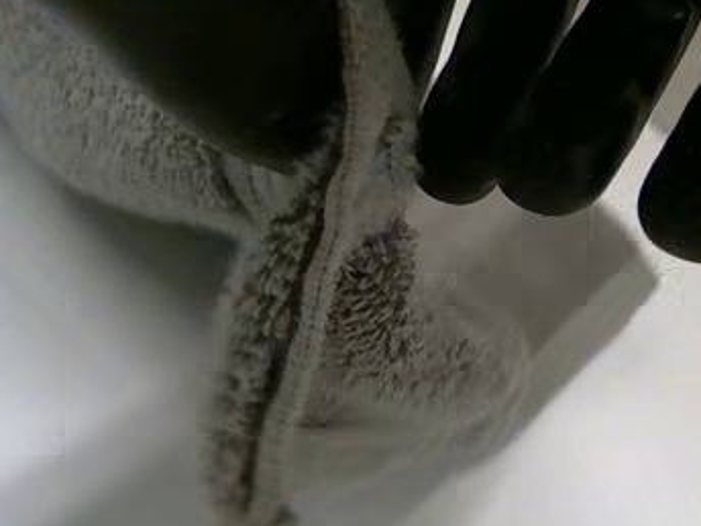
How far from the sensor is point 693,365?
0.440 metres

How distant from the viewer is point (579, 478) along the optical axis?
1.094 feet

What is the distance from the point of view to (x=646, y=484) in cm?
35.3

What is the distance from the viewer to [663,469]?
366mm

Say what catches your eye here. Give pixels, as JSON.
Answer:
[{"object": "towel", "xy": [294, 314]}]

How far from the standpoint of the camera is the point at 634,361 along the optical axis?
412 millimetres

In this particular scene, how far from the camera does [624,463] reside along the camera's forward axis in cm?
35.4

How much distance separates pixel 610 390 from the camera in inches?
15.15
